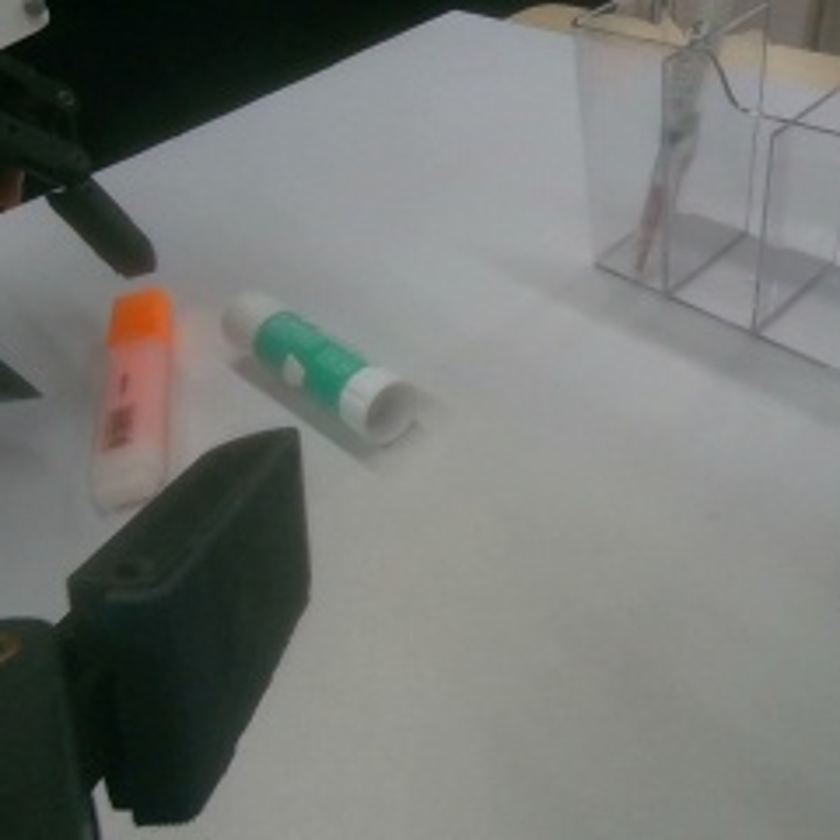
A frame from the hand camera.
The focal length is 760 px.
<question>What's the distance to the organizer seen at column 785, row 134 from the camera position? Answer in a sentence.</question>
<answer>The camera's distance to the organizer seen at column 785, row 134 comes out to 22.7 centimeters.</answer>
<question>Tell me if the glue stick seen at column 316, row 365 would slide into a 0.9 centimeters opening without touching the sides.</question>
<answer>No</answer>
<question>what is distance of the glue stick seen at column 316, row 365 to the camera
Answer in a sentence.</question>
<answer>Measured from the camera, the glue stick seen at column 316, row 365 is 27.5 centimeters away.</answer>
